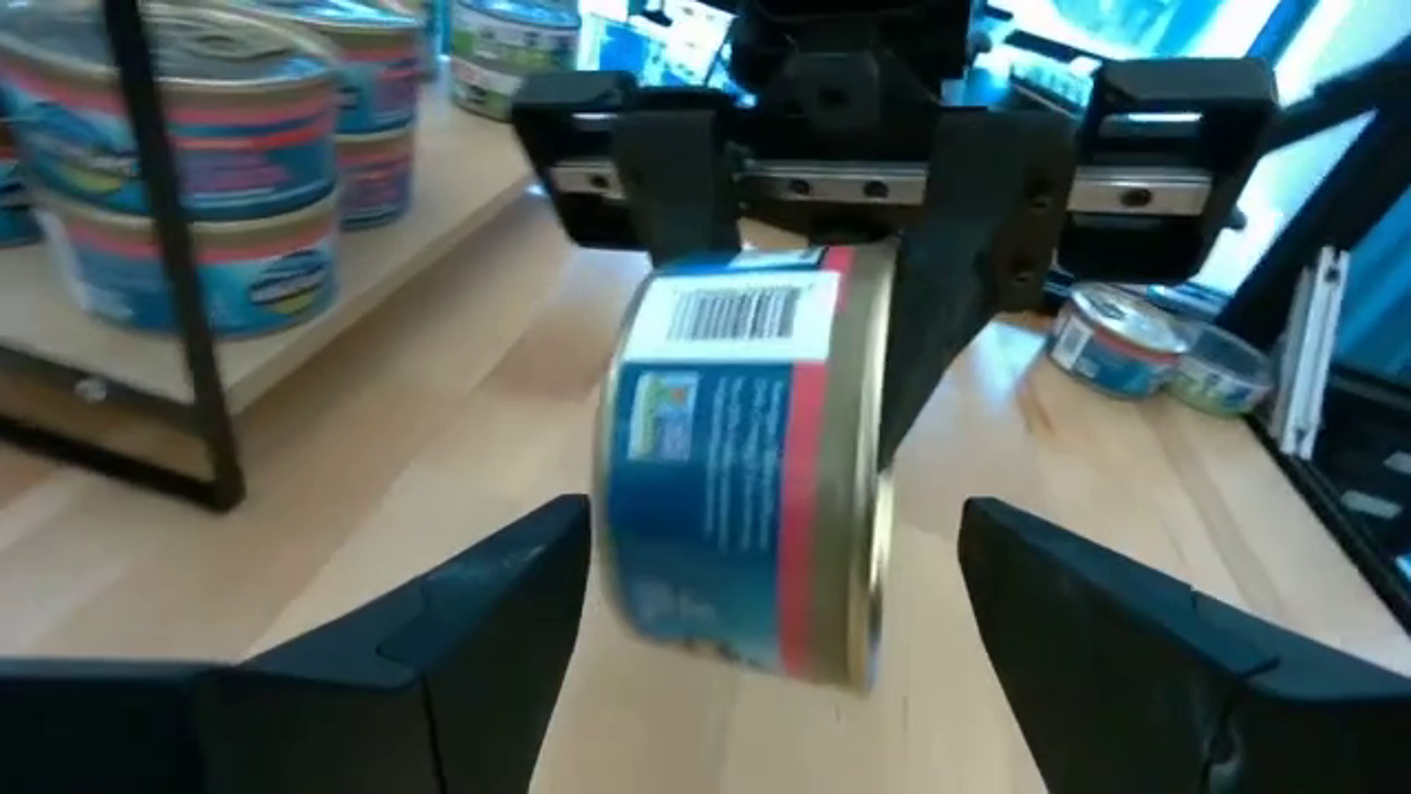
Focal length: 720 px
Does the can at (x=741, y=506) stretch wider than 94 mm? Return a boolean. False
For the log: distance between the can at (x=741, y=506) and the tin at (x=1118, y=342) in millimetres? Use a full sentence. The estimated distance from the tin at (x=1118, y=342) to the can at (x=741, y=506) is 445 mm.
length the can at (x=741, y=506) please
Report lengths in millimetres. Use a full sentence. The length of the can at (x=741, y=506) is about 67 mm.
